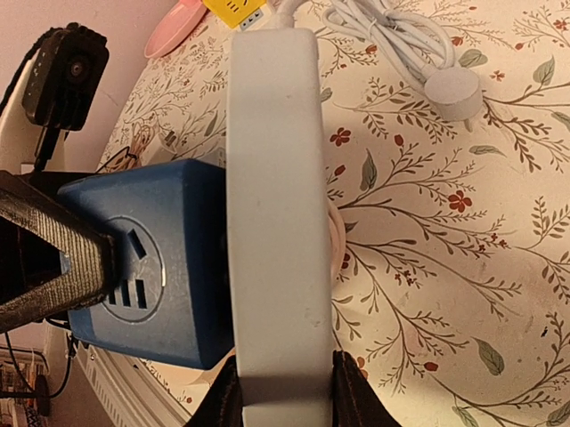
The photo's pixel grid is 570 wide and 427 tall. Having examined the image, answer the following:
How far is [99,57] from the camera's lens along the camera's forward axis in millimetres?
123

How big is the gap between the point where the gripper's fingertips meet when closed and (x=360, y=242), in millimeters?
118

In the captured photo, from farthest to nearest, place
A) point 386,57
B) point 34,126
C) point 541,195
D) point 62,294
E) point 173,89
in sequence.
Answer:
point 173,89
point 386,57
point 541,195
point 34,126
point 62,294

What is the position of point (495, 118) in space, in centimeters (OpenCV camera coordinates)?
(13.9, -6.2, 16.3)

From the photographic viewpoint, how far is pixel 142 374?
28.8cm

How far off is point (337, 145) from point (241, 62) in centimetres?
16.3

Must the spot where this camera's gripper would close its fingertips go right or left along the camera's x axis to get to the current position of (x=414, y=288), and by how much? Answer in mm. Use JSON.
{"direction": "right", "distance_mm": 75}

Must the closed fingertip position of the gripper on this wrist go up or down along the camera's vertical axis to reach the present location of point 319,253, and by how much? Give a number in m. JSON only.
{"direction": "up", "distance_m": 0.042}

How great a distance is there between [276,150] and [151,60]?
2.234 ft

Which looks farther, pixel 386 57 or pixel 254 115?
pixel 386 57

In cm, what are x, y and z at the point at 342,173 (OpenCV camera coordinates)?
(4.1, -2.9, 22.0)

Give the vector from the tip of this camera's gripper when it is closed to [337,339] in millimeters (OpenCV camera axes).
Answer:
(32, 31, 91)

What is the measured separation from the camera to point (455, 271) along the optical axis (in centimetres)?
15.6

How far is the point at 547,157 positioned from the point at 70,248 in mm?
235

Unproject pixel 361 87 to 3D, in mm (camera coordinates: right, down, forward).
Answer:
(62, -103, 233)

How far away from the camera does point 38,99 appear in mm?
102

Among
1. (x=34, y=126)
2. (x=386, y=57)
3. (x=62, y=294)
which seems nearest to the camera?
(x=62, y=294)

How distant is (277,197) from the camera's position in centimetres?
7.4

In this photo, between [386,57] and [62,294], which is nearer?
[62,294]

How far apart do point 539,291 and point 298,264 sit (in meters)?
0.148

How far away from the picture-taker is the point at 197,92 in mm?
391

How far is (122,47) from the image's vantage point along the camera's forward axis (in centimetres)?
59.6

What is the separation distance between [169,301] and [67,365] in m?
0.571

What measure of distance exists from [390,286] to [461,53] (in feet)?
0.604

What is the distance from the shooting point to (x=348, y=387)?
0.230 ft

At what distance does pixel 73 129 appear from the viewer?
126 mm

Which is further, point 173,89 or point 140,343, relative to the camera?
point 173,89
